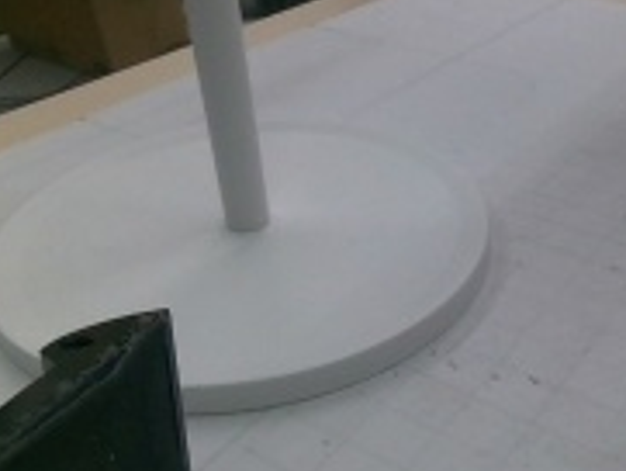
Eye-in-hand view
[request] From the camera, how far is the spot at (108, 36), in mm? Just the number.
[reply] 2350
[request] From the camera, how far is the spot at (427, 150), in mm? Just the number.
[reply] 391
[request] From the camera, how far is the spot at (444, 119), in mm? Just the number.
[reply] 457
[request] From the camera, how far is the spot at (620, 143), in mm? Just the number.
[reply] 413
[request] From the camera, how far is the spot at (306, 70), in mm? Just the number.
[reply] 536
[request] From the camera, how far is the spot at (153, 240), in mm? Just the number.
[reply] 338
